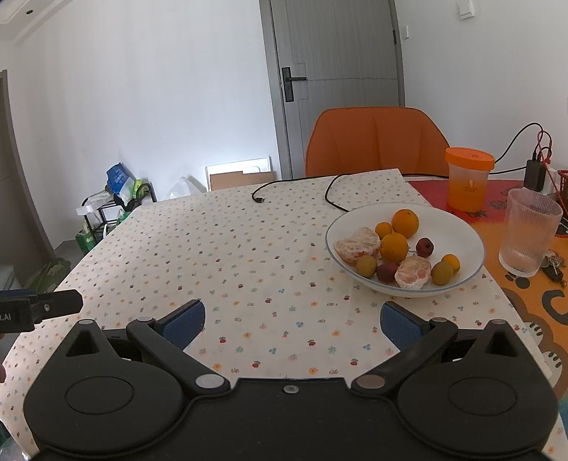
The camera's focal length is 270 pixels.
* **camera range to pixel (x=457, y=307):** 24.1 cm
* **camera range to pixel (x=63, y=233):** 208.2 cm
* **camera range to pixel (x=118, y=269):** 39.7 cm
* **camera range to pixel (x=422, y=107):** 130.6 cm
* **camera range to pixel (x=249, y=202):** 56.5 cm
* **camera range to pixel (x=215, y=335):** 25.8 cm
